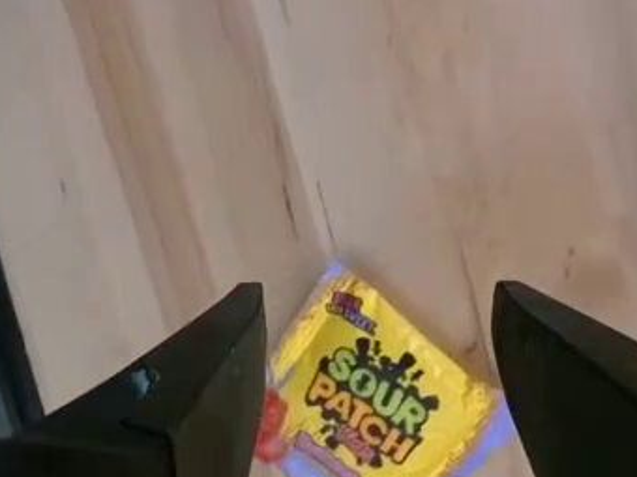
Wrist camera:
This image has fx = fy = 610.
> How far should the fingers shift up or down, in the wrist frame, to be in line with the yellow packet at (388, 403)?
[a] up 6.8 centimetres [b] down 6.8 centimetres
b
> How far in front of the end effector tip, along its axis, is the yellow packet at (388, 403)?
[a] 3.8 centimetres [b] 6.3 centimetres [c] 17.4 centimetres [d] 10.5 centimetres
b
